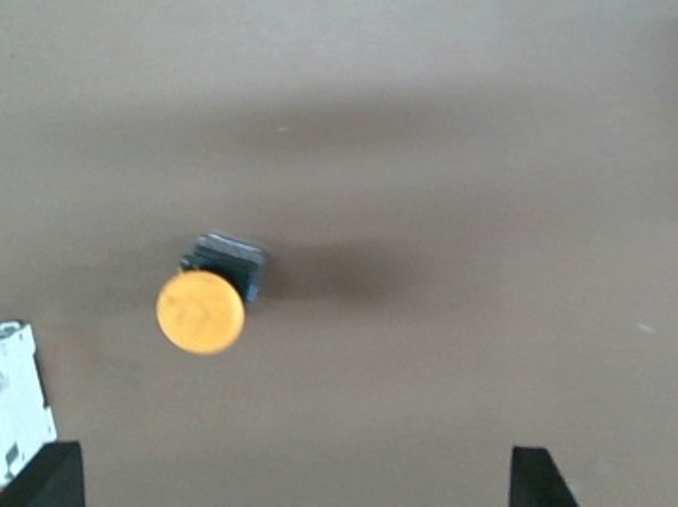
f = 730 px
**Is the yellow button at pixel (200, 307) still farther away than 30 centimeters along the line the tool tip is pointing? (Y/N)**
N

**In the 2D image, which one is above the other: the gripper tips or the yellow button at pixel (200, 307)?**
the yellow button at pixel (200, 307)

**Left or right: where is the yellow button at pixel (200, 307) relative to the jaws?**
left

